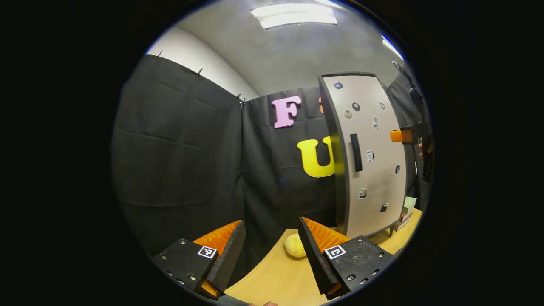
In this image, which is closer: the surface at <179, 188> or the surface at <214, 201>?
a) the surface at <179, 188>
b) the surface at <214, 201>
a) the surface at <179, 188>
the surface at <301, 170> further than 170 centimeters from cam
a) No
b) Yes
a) No
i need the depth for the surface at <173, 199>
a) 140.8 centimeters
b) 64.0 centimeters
b) 64.0 centimeters
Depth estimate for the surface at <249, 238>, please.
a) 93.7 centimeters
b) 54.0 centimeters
a) 93.7 centimeters
